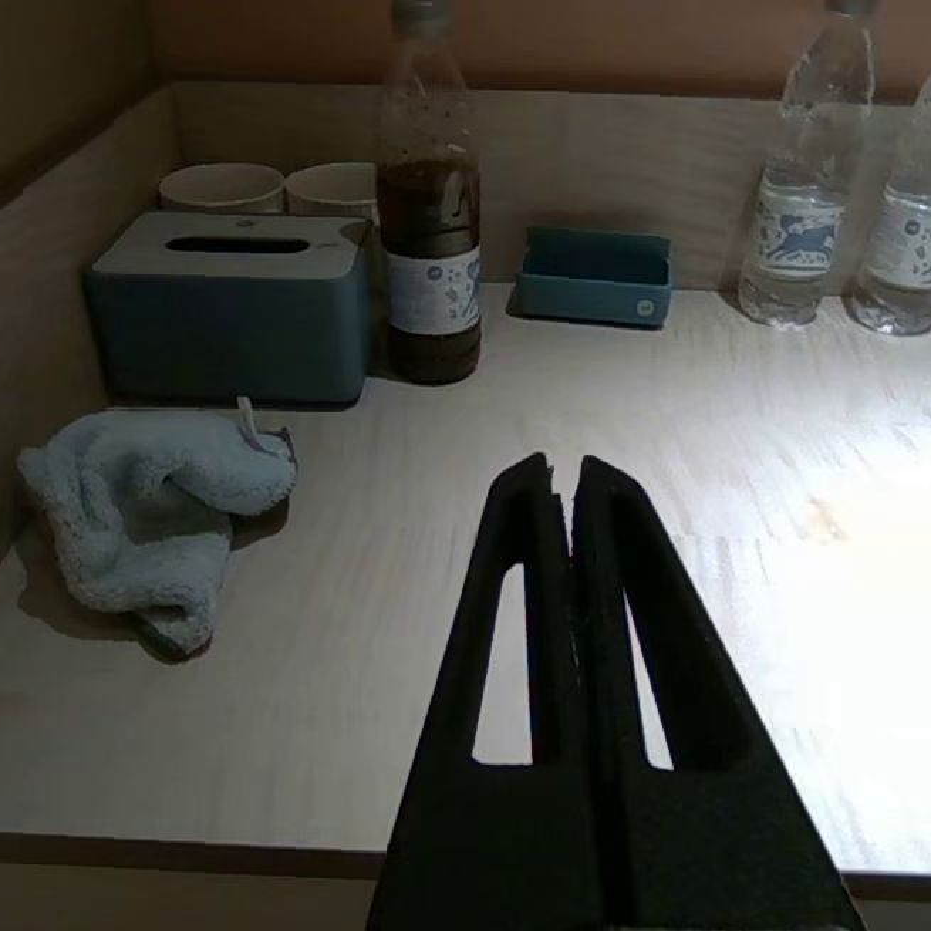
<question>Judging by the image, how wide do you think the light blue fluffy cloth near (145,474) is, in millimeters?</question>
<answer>My estimate is 101 mm.</answer>
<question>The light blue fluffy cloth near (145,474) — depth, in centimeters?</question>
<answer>I'd say 44.0 cm.</answer>
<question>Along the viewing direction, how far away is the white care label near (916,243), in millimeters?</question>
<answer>Close to 659 mm.</answer>
